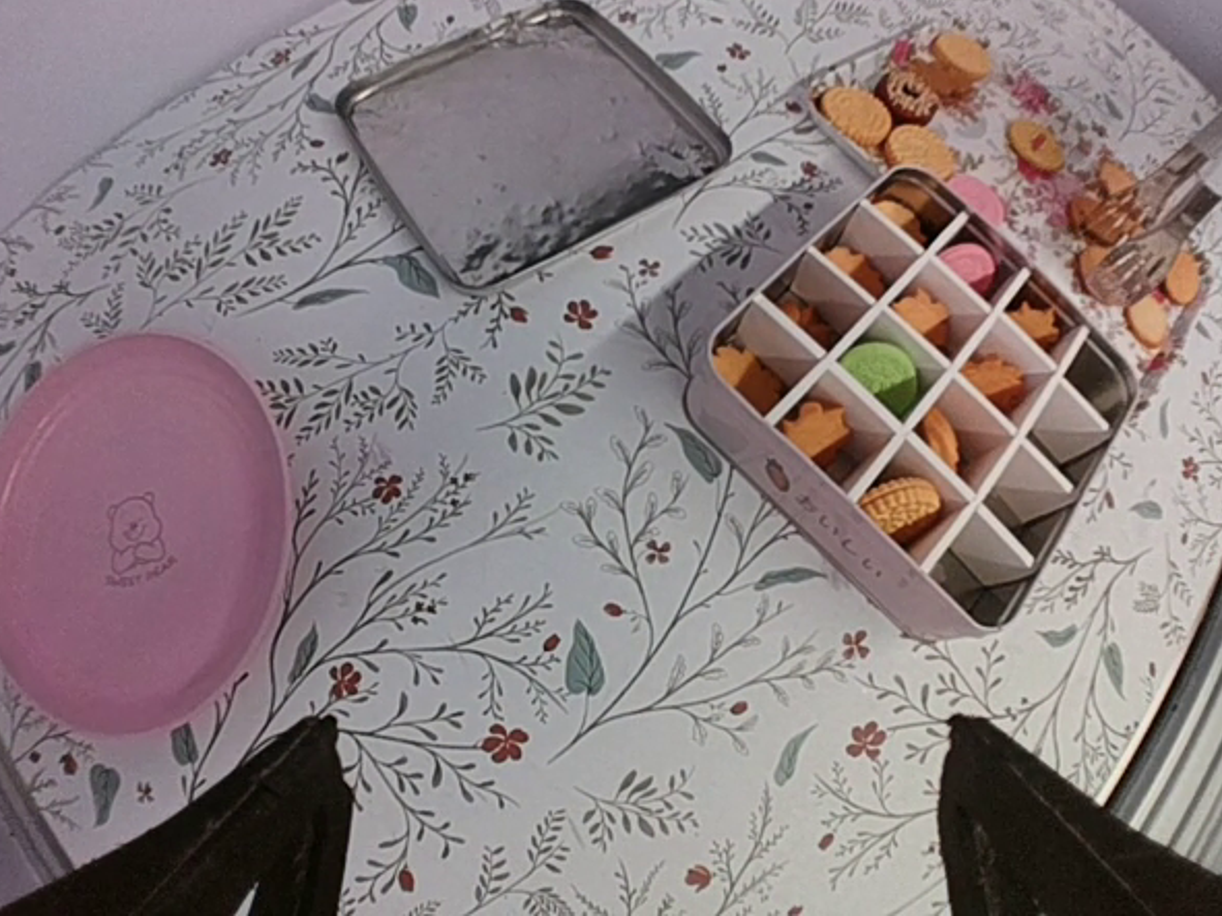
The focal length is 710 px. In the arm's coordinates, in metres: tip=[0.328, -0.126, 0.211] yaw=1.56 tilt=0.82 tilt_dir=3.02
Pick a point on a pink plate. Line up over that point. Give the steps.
Pink plate: pixel (139, 513)
Spot straight below the gripper: (590, 704)
Error right in the image ~ -0.226 m
Error up in the image ~ 0.072 m
Image right, in the arm's axes = (cos(yaw), sin(yaw)) = (cos(1.56), sin(1.56)) = (0.011, 1.000)
Image up, in the arm's axes = (-sin(yaw), cos(yaw)) = (-1.000, 0.011)
Move = error right * image right + error up * image up = -0.226 * (0.011, 1.000) + 0.072 * (-1.000, 0.011) = (-0.074, -0.225) m
Goal = tip + move = (0.328, -0.126) + (-0.074, -0.225) = (0.254, -0.351) m
Length of the move = sqrt((-0.074)**2 + (-0.225)**2) = 0.237 m
Lined up to begin with (within 0.02 m)? 0.237 >= 0.02, so no
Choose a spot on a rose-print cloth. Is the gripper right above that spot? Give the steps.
Rose-print cloth: pixel (613, 697)
Spot straight below the gripper: (590, 704)
Error right in the image ~ 0.010 m
Error up in the image ~ 0.003 m
Image right, in the arm's axes = (cos(yaw), sin(yaw)) = (cos(1.56), sin(1.56)) = (0.011, 1.000)
Image up, in the arm's axes = (-sin(yaw), cos(yaw)) = (-1.000, 0.011)
Move = error right * image right + error up * image up = 0.010 * (0.011, 1.000) + 0.003 * (-1.000, 0.011) = (-0.003, 0.010) m
Goal = tip + move = (0.328, -0.126) + (-0.003, 0.010) = (0.325, -0.116) m
Length of the move = sqrt((-0.003)**2 + 0.010**2) = 0.010 m
Lined up (within 0.02 m)? 0.010 < 0.02, so yes
